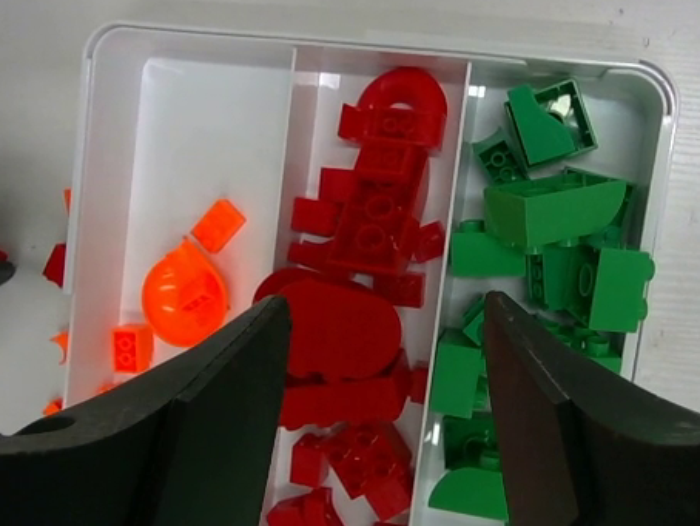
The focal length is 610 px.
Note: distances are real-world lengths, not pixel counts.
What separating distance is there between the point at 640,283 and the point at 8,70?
356 millimetres

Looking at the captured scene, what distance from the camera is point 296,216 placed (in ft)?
0.972

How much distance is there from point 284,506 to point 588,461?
11.12 inches

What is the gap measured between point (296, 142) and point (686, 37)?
0.187 meters

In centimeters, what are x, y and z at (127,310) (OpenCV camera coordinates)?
(-12.1, 2.6, 34.7)

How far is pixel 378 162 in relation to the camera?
273 mm

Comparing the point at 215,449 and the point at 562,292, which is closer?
the point at 215,449

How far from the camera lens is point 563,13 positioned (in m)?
0.273

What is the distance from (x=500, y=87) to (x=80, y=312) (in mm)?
234

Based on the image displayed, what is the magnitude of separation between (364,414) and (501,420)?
0.169 metres

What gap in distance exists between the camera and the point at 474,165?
0.280 meters

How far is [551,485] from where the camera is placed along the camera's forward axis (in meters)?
0.078

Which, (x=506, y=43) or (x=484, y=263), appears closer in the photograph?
(x=484, y=263)

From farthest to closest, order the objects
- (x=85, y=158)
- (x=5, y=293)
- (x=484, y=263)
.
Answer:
(x=5, y=293) → (x=85, y=158) → (x=484, y=263)

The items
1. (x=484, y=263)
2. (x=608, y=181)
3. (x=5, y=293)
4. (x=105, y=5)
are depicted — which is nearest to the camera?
(x=608, y=181)

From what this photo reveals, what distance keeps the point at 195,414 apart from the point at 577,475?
1.99 inches

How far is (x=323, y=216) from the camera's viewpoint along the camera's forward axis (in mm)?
292

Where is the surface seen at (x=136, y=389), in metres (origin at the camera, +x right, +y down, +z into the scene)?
(-0.031, 0.018, 0.093)

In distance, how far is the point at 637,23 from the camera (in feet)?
0.866

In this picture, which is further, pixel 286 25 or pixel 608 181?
pixel 286 25

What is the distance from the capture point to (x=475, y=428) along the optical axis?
0.930 feet

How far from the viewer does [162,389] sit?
92mm

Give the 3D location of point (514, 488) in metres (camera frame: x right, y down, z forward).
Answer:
(0.028, 0.039, 0.105)
